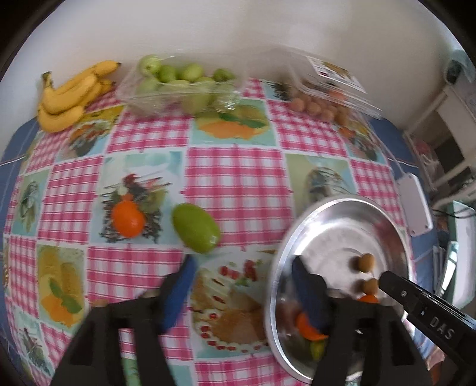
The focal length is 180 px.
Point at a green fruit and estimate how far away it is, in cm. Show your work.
Location: (196, 228)
Edge pixels: (180, 238), (210, 215)
Size in the image = sqrt((210 - 180)^2 + (238 - 215)^2) = 38 px
Physical size: about 3.5 cm
Depth = focal length * physical size / size in the image = 180 * 3.5 / 38 = 16.6 cm
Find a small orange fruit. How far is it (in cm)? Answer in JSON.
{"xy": [128, 219], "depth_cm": 15.1}
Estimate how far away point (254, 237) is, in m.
0.196
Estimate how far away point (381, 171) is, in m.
0.270
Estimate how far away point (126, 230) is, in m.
0.152
